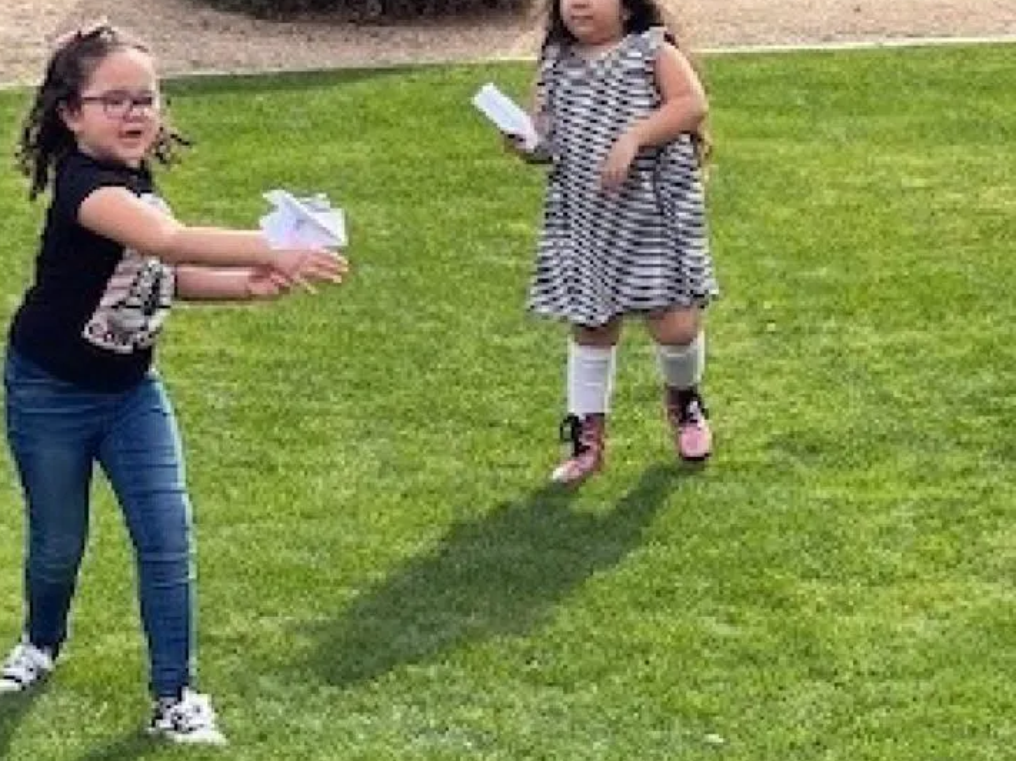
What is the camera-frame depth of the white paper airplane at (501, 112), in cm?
1164.8
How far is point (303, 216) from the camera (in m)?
8.630
